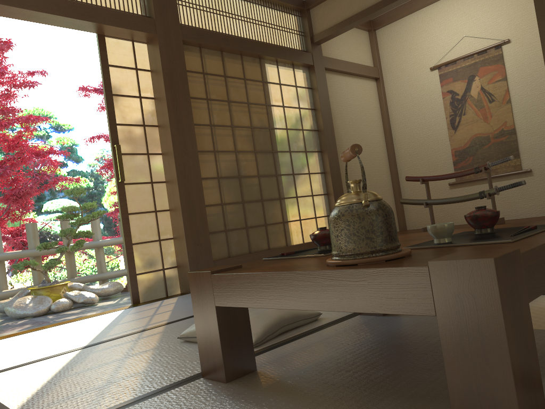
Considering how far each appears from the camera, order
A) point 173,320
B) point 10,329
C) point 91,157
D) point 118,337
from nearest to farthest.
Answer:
point 118,337, point 173,320, point 10,329, point 91,157

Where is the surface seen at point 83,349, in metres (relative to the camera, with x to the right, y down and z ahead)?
(-0.91, 0.70, 2.28)

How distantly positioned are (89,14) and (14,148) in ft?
12.2

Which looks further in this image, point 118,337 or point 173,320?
point 173,320

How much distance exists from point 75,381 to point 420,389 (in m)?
1.24

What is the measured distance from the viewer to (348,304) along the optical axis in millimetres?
1090

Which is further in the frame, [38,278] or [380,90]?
[380,90]

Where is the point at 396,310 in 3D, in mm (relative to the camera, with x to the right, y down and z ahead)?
(262, 225, 1000)

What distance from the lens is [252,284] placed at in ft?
4.37

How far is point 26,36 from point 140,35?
6.93 m

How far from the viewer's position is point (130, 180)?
3926 mm

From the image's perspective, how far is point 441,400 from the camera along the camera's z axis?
1109 millimetres

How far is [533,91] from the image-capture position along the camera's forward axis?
202 inches

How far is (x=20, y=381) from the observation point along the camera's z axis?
1848 millimetres

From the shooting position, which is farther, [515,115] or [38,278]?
[38,278]

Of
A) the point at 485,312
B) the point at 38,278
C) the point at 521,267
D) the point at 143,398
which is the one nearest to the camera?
the point at 485,312

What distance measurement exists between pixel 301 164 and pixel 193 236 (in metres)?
1.71

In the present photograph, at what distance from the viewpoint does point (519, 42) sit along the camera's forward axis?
5191mm

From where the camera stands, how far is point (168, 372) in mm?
1675

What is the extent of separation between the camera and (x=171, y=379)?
159cm

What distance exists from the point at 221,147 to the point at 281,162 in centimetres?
79

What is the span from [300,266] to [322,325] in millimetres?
849

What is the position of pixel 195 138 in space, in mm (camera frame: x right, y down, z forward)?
(-686, -582, 4181)
